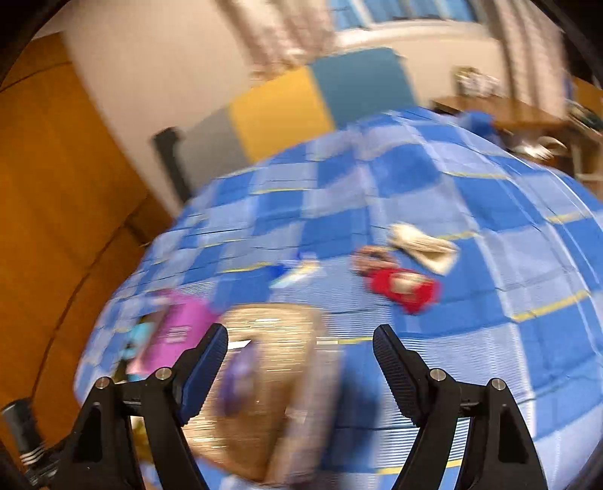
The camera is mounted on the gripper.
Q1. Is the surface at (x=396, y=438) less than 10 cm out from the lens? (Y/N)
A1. N.

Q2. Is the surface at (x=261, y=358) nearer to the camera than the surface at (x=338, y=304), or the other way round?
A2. surface at (x=261, y=358)

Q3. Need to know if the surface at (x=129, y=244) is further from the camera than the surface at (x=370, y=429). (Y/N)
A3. Y.

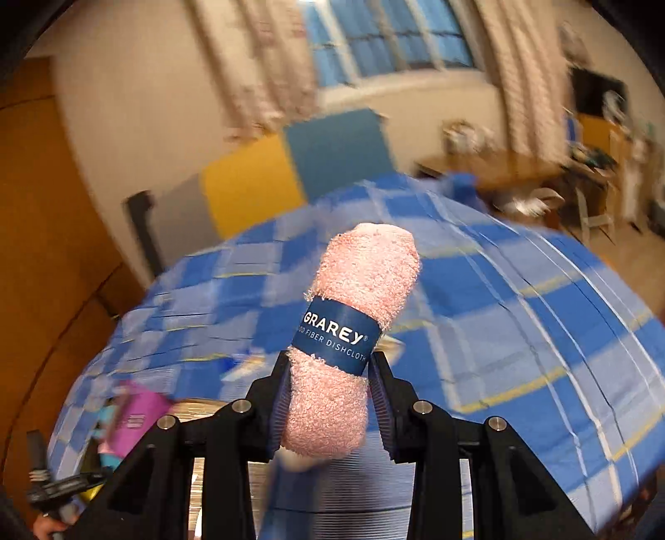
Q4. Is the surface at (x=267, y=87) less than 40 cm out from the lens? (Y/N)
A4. N.

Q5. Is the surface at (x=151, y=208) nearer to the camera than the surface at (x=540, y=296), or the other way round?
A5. surface at (x=540, y=296)

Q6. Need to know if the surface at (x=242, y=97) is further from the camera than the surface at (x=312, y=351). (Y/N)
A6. Y.

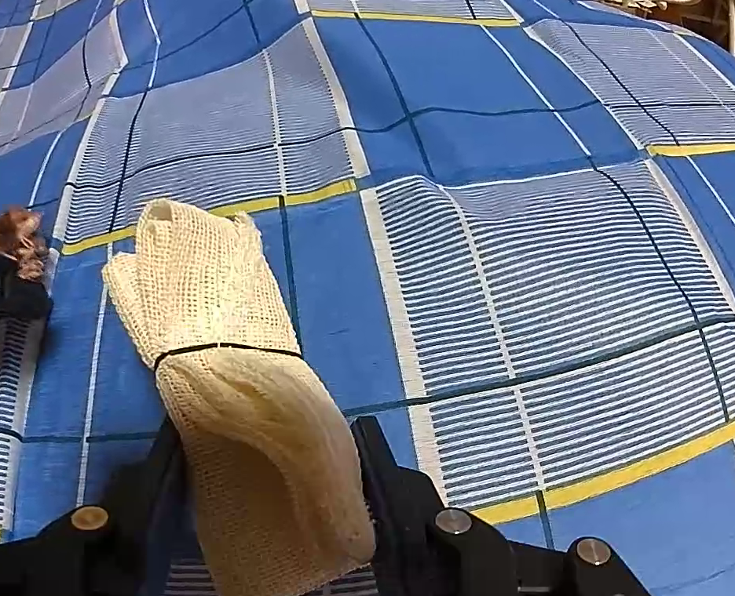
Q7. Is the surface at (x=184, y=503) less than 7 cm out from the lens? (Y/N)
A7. N.

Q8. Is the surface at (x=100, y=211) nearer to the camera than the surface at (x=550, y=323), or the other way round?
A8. surface at (x=550, y=323)

